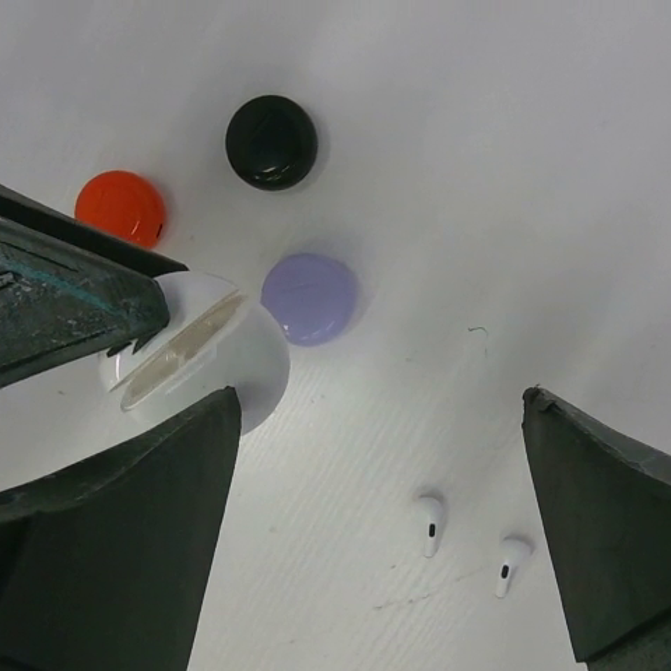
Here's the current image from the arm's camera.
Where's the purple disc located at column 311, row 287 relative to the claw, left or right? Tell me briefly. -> The purple disc located at column 311, row 287? left.
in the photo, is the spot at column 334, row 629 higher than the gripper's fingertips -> No.
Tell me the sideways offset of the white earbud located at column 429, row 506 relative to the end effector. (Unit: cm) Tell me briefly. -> 2.5 centimeters right or so.
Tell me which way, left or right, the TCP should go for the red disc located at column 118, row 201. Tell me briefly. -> Looks like left.
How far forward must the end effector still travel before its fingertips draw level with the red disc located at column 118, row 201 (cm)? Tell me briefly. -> About 16.1 centimeters, forward only.
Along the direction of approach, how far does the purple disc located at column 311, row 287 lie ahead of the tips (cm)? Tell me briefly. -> Around 11.4 centimeters forward.
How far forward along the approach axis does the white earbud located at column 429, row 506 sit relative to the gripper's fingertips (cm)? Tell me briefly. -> 3.1 centimeters in the pointing direction.
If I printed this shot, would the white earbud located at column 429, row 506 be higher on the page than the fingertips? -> No.
